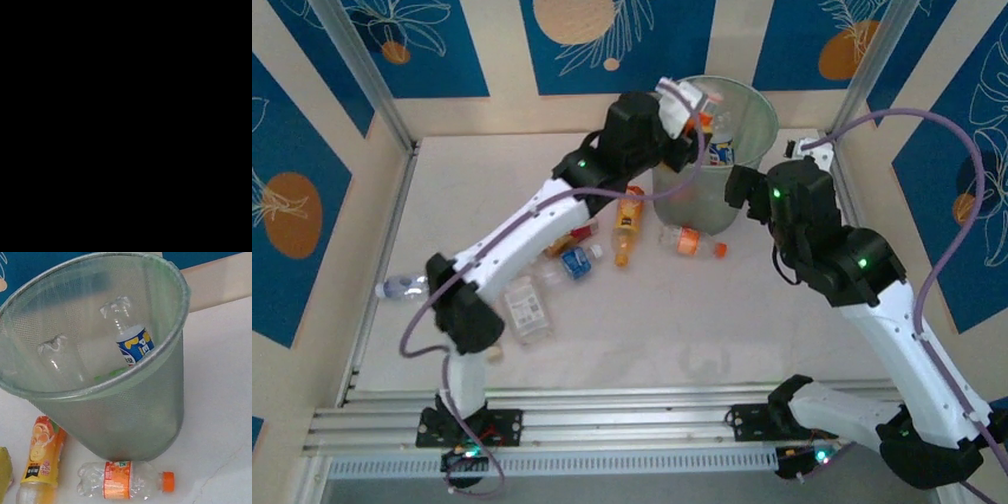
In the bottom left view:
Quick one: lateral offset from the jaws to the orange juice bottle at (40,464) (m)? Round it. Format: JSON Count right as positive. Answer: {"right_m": -0.17}
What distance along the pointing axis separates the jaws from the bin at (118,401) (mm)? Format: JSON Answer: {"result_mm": 171}
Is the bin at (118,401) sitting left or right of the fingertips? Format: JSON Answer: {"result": "left"}
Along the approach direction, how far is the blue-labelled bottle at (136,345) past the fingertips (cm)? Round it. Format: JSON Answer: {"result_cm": 33}
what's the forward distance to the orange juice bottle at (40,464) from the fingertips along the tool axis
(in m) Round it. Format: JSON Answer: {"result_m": 0.26}
